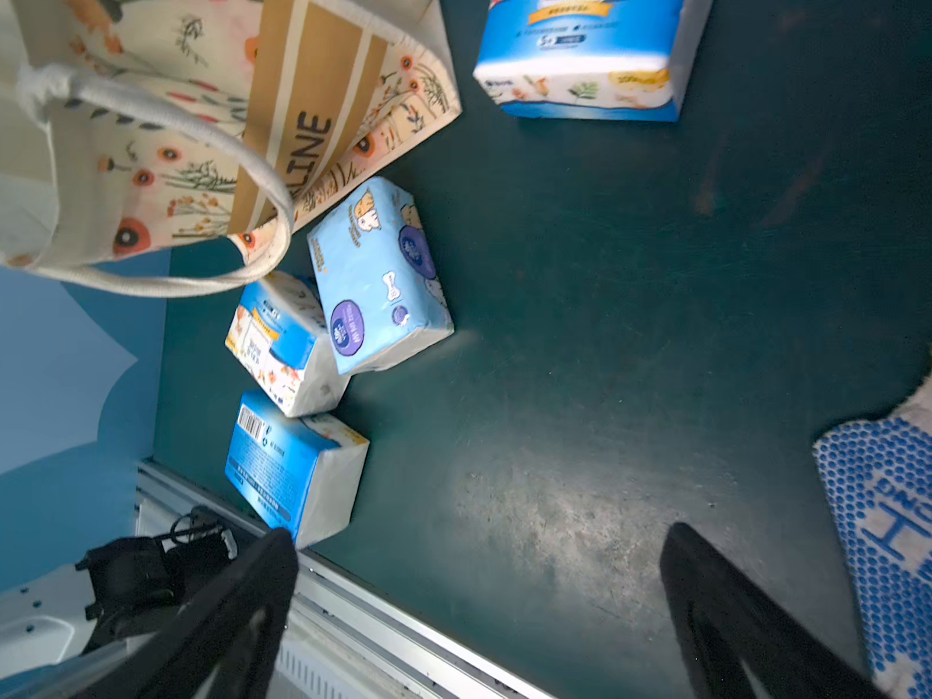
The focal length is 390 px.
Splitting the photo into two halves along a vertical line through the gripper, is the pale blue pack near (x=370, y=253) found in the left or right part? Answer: left
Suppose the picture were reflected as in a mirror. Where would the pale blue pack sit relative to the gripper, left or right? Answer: right
